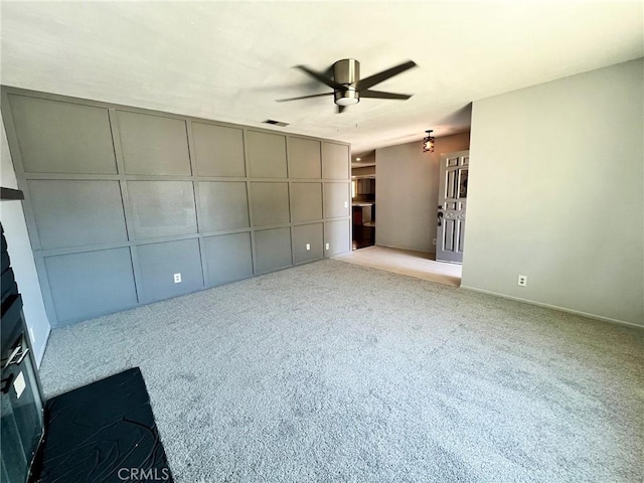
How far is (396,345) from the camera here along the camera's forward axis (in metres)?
2.26

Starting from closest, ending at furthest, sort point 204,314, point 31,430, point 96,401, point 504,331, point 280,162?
point 31,430 < point 96,401 < point 504,331 < point 204,314 < point 280,162

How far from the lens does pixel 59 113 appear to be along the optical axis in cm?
259

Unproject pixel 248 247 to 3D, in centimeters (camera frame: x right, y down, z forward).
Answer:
(-121, 9, 419)

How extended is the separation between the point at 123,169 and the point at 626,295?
17.8 ft

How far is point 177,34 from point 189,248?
252cm

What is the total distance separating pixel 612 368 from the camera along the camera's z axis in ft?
6.22

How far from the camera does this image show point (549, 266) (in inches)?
113

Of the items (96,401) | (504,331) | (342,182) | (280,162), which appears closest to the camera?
(96,401)

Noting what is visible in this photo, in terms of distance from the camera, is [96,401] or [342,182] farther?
[342,182]

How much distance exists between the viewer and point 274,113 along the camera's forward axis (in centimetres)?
340

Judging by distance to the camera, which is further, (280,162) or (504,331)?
(280,162)

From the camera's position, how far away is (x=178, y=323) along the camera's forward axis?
2.75 m

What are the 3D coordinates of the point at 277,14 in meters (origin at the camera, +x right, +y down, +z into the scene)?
(-0.27, -1.39, 1.57)

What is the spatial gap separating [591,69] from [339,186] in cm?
381

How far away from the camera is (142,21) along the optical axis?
1597 millimetres

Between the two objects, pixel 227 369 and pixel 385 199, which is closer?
pixel 227 369

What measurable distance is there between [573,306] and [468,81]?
2.64m

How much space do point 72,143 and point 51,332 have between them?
197 cm

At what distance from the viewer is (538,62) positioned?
228 cm

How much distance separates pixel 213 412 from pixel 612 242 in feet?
12.4

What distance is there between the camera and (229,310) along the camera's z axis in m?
3.04

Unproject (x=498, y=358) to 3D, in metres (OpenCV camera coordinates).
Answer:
(1.41, 0.93, 2.04)
